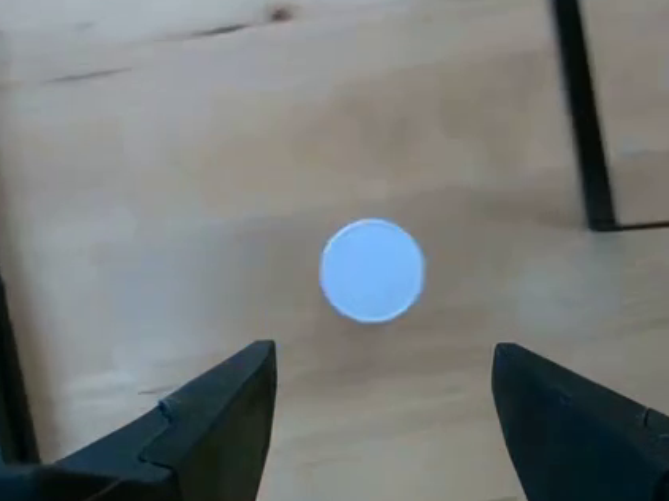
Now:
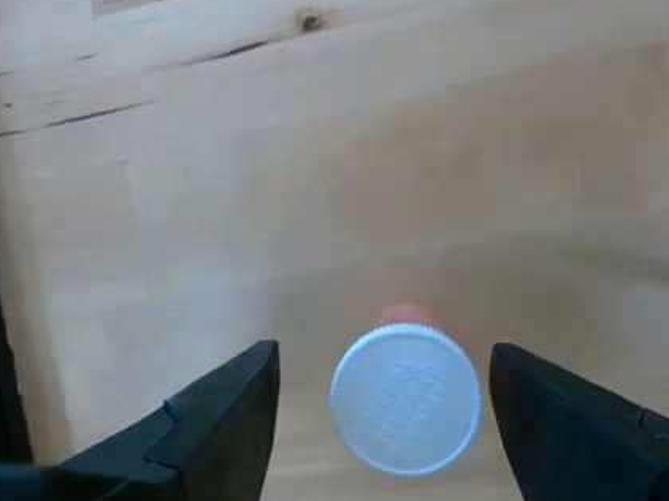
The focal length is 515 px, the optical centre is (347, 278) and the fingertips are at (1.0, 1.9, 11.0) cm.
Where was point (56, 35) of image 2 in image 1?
[56, 5]
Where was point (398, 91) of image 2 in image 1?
[347, 72]
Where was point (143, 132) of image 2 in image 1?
[134, 93]
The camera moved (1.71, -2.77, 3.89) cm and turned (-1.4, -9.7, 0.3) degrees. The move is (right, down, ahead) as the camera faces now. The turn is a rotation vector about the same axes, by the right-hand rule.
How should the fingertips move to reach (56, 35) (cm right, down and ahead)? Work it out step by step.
Same point in image 1: (56, 5)
Lens distortion: small
With the camera's turn undone = (56, 5) rotated by (1.4, 9.7, -0.3) degrees = (158, 11)
Parallax in x = 158 - 56 = 102 px
Pixels from centre = 158 - 347 = -189 px
Depth = (focal length * move right - pixels from centre * move ahead) / parallax = (515 * 1.71 - (-189) * 3.89) / 102 = (880.65 - (-735.21)) / 102 = 1615.86 / 102 = 15.8 cm
Right of the camera ≈ -9.0 cm
Down from the camera ≈ -7.6 cm
Offset = (right, down, depth) - fingertips = (-9.0, -7.6, 15.8) - (1.0, 1.9, 11.0) = (-10.0, -9.5, 4.8) cm
Between the fingers? no
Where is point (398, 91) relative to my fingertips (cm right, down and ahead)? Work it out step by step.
Same point in image 1: (347, 72)
Lens distortion: small
With the camera's turn undone = (347, 72) rotated by (1.4, 9.7, -0.3) degrees = (434, 54)
Parallax in y = 54 - 91 = -37 px
Pixels from centre = 54 - 278 = -224 px
Depth = (focal length * move down - pixels from centre * move ahead) / parallax = (515 * (-2.77) - (-224) * 3.89) / (-37) = (-1426.55 - (-871.36)) / (-37) = -555.19 / (-37) = 15.0 cm
Right of the camera = (x - centre x) * depth / focal length = (398 - 347) * 15.0 / 515 = 1.5 cm
Down from the camera = (y - centre y) * depth / focal length = (91 - 278) * 15.0 / 515 = -5.4 cm
Offset = (right, down, depth) - fingertips = (1.5, -5.4, 15.0) - (1.0, 1.9, 11.0) = (0.5, -7.3, 4.0) cm
Between the fingers? no
